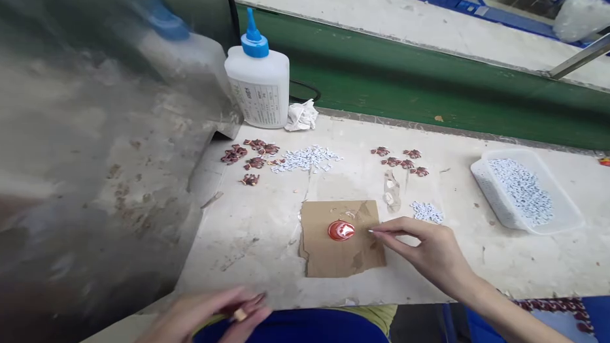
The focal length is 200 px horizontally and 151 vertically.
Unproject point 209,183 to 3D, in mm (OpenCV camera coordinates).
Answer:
(-141, 23, 328)

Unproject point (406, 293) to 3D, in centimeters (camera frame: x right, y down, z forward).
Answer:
(15.0, 23.7, 27.6)

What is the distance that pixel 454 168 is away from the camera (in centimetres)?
38.6

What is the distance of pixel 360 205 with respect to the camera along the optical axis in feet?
1.09

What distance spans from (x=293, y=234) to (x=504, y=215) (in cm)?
38.8

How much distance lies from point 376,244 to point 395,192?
12.3 cm

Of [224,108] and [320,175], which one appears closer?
[224,108]

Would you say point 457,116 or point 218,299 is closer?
point 218,299

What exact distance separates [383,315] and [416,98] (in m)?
0.67

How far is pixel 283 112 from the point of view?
343 millimetres

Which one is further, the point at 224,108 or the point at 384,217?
the point at 384,217

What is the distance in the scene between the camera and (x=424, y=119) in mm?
446

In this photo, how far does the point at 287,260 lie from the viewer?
0.948ft

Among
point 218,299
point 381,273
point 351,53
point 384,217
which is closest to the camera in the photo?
point 218,299

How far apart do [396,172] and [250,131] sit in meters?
0.29

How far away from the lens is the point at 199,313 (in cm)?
14.1

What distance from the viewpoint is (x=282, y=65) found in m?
0.26

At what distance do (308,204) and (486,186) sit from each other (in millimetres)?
359

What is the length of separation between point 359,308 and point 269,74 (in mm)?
570

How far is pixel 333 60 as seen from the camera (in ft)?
1.64

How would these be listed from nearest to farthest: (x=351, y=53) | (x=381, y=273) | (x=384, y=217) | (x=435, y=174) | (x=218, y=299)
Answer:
(x=218, y=299) → (x=381, y=273) → (x=384, y=217) → (x=435, y=174) → (x=351, y=53)

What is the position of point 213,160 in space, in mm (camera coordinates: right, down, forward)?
(-141, -22, 342)

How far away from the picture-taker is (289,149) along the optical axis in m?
0.37
